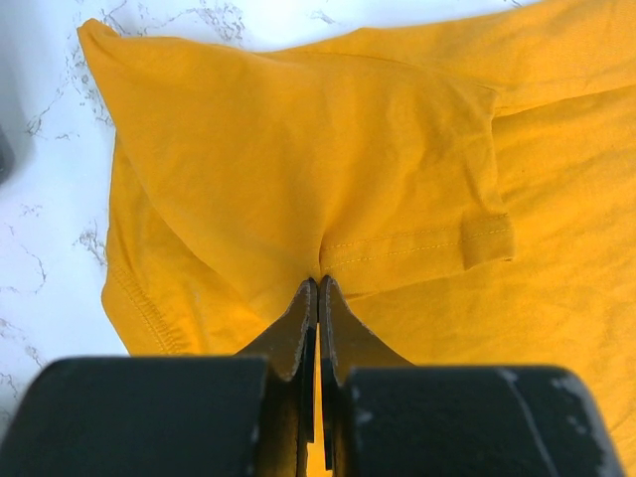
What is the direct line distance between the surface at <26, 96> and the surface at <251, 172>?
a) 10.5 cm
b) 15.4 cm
b
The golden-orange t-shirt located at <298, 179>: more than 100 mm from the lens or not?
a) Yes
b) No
a
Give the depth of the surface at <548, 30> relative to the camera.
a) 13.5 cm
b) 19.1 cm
b
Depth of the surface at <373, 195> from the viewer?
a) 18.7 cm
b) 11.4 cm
a
